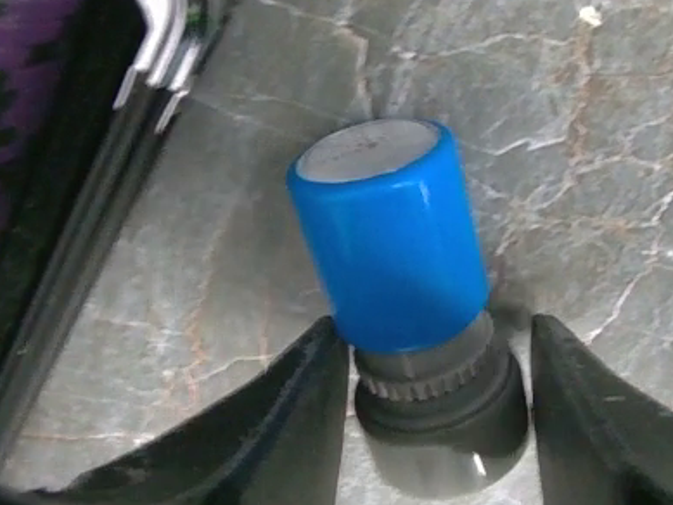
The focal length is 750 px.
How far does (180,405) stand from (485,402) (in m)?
0.08

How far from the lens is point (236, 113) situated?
133mm

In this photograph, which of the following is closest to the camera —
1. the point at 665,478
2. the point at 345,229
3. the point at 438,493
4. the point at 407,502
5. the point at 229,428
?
the point at 665,478

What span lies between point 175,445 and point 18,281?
0.172ft

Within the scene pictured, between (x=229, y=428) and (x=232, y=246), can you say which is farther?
(x=232, y=246)

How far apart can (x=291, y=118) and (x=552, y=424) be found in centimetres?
6.7

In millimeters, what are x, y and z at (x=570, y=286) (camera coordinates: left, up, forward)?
(-46, -7, 143)

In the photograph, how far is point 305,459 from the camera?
0.318 feet

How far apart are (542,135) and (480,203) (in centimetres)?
1.7

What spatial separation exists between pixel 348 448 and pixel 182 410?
1.56 inches

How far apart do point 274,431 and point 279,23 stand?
0.07 meters

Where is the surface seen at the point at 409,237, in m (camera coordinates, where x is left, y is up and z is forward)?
(-0.012, 0.002, 0.117)

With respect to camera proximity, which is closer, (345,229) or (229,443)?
(229,443)

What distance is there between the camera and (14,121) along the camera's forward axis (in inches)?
3.92

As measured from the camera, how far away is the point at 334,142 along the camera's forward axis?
127 millimetres

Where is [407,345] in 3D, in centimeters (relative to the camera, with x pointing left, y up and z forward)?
(-1.2, -1.6, 12.7)

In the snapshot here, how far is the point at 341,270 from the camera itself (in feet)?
0.41

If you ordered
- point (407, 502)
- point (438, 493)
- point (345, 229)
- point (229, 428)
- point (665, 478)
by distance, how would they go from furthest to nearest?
point (407, 502) > point (438, 493) > point (345, 229) > point (229, 428) > point (665, 478)

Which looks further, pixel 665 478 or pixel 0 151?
pixel 0 151

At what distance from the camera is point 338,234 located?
0.391ft

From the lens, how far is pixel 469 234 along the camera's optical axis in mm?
124

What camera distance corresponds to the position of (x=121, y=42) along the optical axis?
9.3 centimetres

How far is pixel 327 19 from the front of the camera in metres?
0.12
